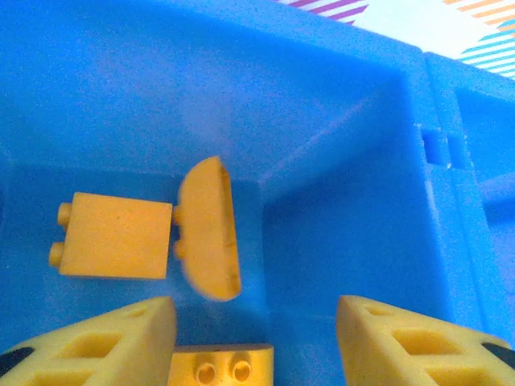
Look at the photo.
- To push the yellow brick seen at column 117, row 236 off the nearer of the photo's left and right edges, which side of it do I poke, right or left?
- right
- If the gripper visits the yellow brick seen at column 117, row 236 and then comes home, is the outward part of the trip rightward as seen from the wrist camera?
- no
